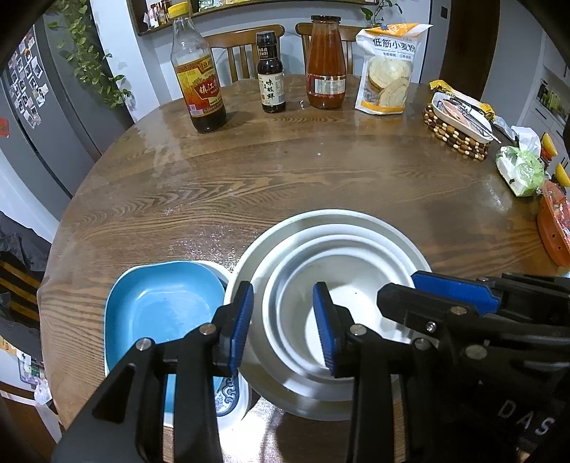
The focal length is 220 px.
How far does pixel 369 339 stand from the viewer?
7.0 centimetres

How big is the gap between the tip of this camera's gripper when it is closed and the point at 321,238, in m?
0.039

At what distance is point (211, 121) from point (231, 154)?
0.309ft

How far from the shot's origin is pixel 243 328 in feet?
0.296

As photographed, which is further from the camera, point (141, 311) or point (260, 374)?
point (141, 311)

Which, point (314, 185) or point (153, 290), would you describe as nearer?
point (153, 290)

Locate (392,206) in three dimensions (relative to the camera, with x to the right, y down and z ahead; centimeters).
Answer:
(12.2, -3.1, 22.9)

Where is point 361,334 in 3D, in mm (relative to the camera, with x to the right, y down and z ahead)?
(29, 39, 74)

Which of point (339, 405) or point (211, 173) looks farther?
point (211, 173)

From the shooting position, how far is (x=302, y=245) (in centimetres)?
13.8

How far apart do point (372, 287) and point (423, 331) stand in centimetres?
7.2

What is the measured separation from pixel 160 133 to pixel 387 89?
1.488ft

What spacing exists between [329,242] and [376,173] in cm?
17.1

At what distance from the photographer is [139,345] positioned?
62 mm

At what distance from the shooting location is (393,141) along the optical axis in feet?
0.978

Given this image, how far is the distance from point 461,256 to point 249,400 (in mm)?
251

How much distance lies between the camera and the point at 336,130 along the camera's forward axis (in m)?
0.316

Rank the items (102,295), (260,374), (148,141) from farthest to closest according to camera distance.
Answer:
1. (148,141)
2. (102,295)
3. (260,374)

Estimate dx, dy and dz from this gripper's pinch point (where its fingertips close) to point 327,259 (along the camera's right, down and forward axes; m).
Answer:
(0.027, -0.017, 0.009)

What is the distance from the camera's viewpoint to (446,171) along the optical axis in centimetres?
25.9

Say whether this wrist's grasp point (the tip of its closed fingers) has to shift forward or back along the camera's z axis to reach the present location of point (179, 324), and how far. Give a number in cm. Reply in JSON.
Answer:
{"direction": "forward", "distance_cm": 3.2}

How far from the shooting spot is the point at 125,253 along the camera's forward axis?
220mm

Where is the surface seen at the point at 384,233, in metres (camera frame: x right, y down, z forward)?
(0.070, 0.000, 0.146)

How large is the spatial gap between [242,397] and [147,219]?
237mm

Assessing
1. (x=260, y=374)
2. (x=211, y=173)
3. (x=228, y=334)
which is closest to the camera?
(x=228, y=334)

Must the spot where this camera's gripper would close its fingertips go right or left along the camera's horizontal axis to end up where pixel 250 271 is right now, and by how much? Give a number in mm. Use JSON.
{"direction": "left", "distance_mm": 22}

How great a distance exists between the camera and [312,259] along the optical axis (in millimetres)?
137
